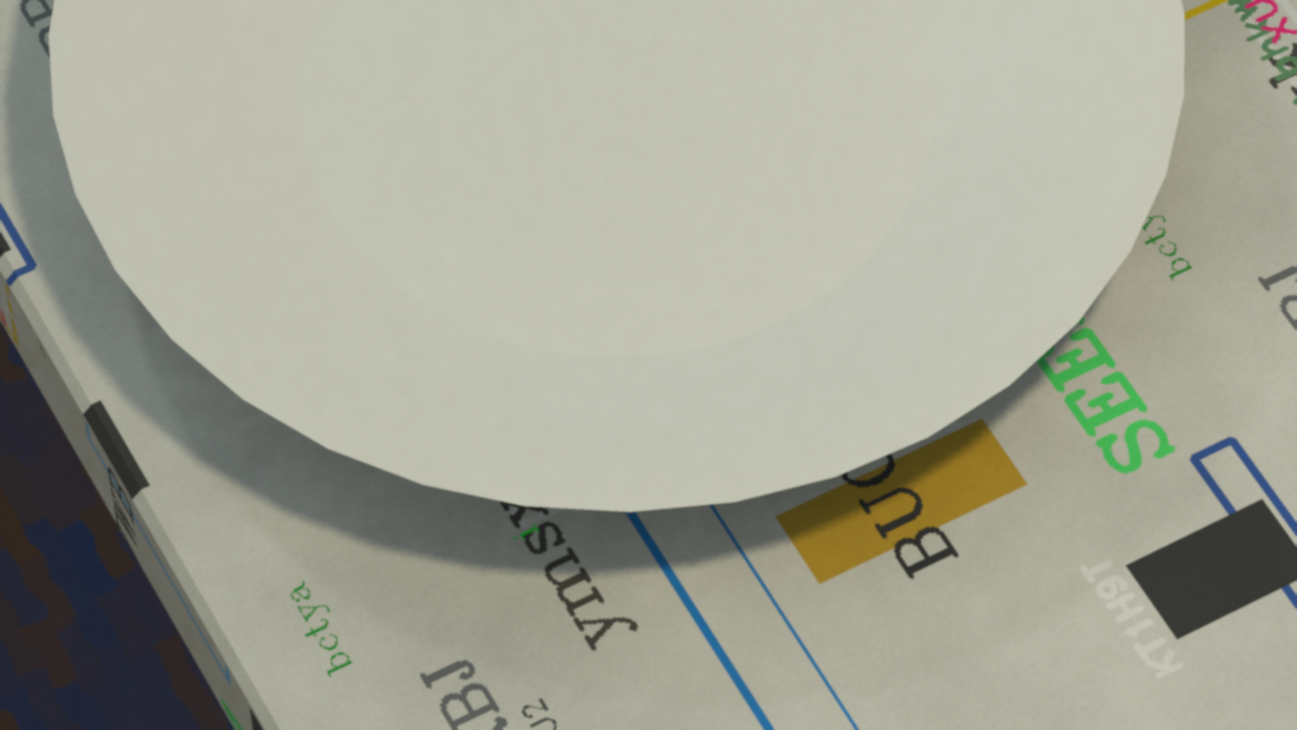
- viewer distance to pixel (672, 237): 94.0 centimetres
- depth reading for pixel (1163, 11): 94.4 centimetres
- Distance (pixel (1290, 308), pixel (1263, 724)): 9.0 centimetres
